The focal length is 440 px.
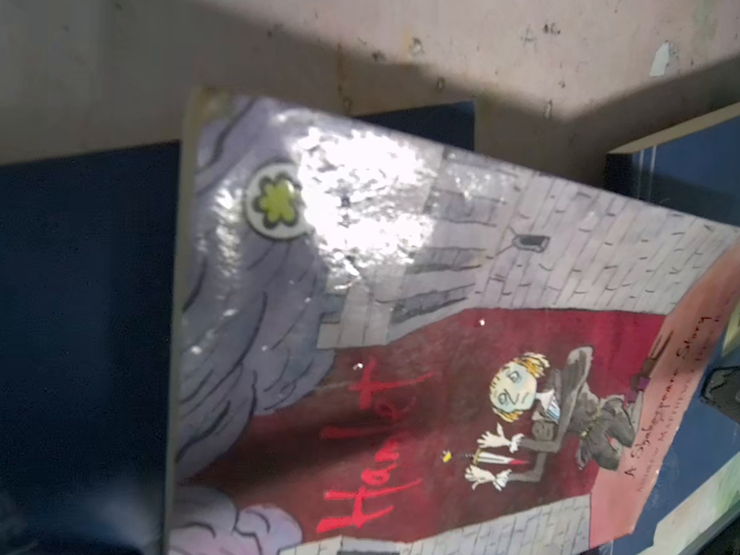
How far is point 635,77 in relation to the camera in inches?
6.09

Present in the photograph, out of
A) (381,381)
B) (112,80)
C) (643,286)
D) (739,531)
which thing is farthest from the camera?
(739,531)

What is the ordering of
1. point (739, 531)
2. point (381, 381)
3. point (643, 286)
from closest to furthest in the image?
point (381, 381), point (643, 286), point (739, 531)

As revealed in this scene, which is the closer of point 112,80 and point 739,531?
point 112,80

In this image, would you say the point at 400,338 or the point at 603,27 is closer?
the point at 400,338

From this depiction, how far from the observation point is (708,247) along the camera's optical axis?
147 mm

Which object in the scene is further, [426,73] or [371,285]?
[426,73]

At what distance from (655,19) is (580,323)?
0.100m

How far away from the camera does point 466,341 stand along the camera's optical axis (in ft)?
0.354

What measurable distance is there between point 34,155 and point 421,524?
0.392ft

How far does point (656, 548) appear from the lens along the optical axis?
28.3cm

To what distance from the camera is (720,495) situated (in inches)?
12.87

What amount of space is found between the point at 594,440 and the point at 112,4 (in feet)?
0.573

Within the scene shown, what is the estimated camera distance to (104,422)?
3.23 inches

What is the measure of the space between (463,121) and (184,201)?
7.7 cm

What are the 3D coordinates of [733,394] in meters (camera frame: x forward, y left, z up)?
(0.198, -0.167, -0.051)

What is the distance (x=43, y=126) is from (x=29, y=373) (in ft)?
0.129

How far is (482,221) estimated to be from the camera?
0.320ft

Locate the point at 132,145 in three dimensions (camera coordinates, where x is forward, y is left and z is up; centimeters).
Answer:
(8.2, 4.4, 2.2)

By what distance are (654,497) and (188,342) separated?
0.244 metres

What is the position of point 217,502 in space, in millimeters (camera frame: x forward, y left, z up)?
(86, 32, -43)

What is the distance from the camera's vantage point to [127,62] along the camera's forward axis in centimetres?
7.9

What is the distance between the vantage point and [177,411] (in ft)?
0.254
